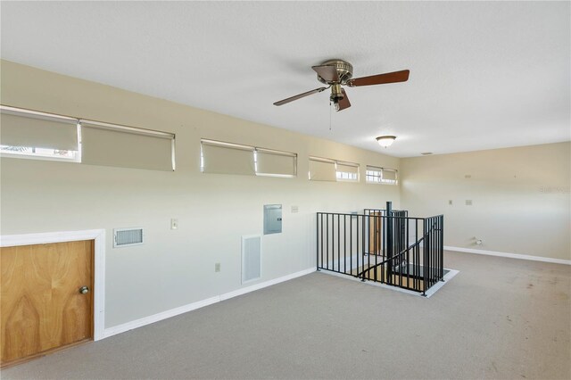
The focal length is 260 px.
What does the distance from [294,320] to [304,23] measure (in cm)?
295

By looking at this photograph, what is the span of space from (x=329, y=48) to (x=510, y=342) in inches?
128

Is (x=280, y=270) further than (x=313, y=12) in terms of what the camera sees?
Yes

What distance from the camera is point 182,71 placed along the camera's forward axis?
2.50 m

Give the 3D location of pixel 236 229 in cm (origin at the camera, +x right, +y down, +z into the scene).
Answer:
(-71, 58, 389)

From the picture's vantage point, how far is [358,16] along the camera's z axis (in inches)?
67.1

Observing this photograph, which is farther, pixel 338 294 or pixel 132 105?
pixel 338 294

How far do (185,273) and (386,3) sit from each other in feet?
11.0

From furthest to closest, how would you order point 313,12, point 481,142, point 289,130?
point 481,142, point 289,130, point 313,12

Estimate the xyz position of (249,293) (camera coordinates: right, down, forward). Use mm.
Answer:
(-533, 1533, 3906)

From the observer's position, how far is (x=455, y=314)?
10.6ft

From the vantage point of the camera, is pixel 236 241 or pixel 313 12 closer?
pixel 313 12

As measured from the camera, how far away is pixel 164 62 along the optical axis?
2.33 meters

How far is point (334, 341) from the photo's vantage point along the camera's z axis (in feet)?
8.72

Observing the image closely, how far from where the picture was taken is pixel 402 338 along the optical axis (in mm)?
2697

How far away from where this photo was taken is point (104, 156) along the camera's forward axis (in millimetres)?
2785

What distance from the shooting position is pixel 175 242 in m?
3.26

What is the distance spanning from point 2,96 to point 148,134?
1.18 meters

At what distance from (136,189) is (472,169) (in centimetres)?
749

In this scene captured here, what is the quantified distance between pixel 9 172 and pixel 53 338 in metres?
1.59

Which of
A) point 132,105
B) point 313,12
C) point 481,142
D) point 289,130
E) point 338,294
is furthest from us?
point 481,142

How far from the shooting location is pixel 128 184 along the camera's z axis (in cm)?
292

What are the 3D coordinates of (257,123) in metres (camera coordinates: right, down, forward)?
(-0.45, -1.05, 4.20)
